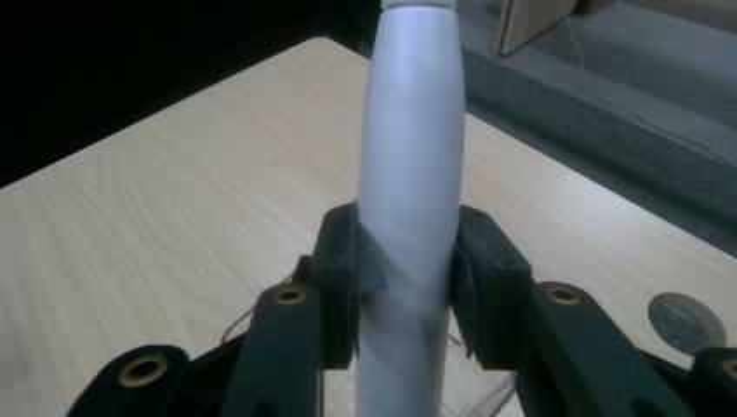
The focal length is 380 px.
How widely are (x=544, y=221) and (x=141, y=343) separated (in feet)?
1.152

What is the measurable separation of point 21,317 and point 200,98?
0.296 metres

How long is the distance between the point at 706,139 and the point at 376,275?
60.08 inches

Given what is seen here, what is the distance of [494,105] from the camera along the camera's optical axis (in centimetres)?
139.1

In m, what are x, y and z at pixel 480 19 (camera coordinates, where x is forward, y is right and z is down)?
(1.657, 0.497, -0.831)

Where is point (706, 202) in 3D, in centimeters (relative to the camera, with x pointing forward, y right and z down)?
(107.7, 97.3, -1.7)

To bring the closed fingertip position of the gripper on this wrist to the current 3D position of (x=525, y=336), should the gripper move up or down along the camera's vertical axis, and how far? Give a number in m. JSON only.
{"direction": "down", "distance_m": 0.018}

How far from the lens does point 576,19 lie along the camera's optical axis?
5.283ft

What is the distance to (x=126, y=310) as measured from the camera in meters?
0.309

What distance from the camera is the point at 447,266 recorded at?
89 millimetres

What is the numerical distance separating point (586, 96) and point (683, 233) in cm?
118.6

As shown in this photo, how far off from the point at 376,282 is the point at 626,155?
4.583 ft

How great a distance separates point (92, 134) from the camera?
1.622 feet

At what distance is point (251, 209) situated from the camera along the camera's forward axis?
36.7 centimetres

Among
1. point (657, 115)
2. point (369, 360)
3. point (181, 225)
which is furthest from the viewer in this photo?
point (657, 115)

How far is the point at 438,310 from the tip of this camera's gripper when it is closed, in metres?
0.030

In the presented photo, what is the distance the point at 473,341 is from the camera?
7.8 centimetres

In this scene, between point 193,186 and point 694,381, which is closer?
point 694,381

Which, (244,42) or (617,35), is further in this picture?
(617,35)

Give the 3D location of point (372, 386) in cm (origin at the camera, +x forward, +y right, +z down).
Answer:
(9.5, 0.1, 4.5)

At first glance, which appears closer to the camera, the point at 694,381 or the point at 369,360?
the point at 694,381

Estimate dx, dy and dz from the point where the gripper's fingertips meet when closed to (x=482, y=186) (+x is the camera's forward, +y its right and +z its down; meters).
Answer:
(0.255, 0.103, -0.027)

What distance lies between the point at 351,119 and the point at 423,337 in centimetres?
37.5

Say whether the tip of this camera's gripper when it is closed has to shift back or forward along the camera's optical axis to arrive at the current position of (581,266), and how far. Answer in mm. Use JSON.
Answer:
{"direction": "forward", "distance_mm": 198}

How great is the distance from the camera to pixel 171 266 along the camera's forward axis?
0.332m

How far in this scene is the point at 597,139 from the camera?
4.074ft

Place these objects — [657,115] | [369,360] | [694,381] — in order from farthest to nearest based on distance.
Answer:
[657,115] → [369,360] → [694,381]
